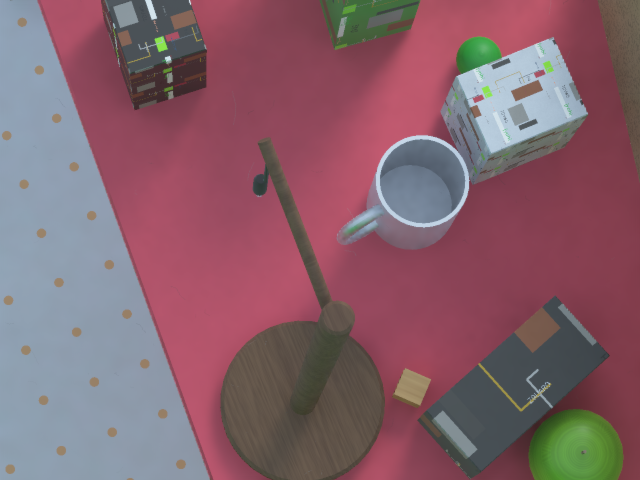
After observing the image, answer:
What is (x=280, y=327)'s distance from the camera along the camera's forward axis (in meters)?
1.850

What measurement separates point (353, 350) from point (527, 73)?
256 millimetres

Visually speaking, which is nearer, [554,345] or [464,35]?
[554,345]

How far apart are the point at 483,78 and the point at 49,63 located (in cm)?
90.0

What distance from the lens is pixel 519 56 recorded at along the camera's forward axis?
5.864ft

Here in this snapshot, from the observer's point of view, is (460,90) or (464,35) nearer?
(460,90)

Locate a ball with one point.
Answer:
(476, 53)

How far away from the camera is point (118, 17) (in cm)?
177.5

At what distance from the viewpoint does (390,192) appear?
1883 mm

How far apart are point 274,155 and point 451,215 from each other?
0.432 metres

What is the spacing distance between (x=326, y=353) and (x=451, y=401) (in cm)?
34.4

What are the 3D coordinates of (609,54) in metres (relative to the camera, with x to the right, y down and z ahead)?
(0.233, -0.149, 1.915)

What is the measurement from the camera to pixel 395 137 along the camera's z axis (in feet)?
6.217

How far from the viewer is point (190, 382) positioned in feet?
6.082

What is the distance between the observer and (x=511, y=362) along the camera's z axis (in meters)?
1.793

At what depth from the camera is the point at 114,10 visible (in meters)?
1.775

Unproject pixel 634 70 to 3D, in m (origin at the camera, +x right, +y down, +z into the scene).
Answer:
(0.243, -0.131, 1.841)
